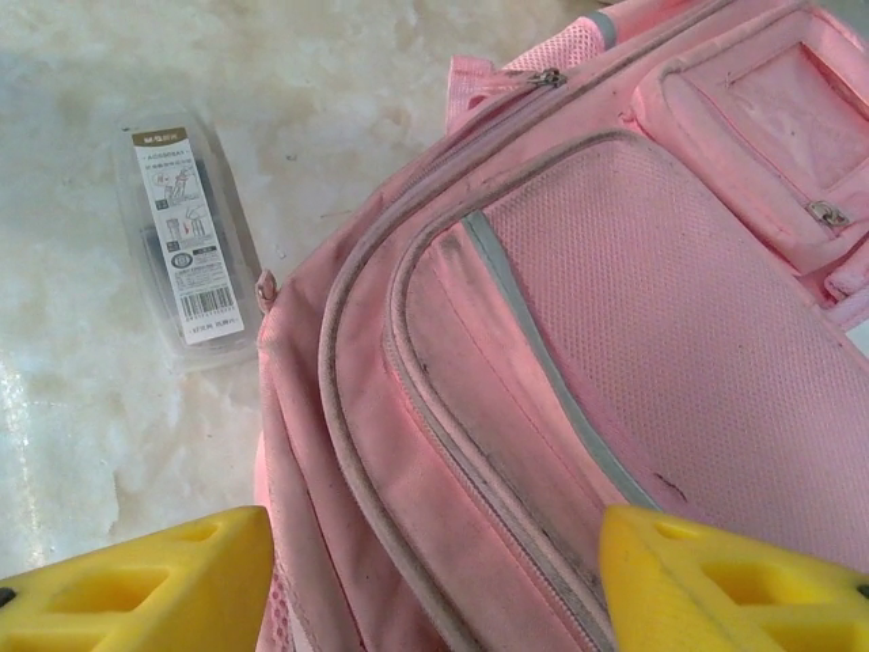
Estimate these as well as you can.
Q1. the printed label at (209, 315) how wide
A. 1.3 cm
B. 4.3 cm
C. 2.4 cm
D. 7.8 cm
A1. C.

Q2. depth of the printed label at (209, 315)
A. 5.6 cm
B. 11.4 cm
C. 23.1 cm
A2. C.

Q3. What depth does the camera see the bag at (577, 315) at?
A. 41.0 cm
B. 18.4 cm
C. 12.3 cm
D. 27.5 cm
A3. B.

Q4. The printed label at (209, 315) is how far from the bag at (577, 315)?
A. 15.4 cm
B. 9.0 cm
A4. A.

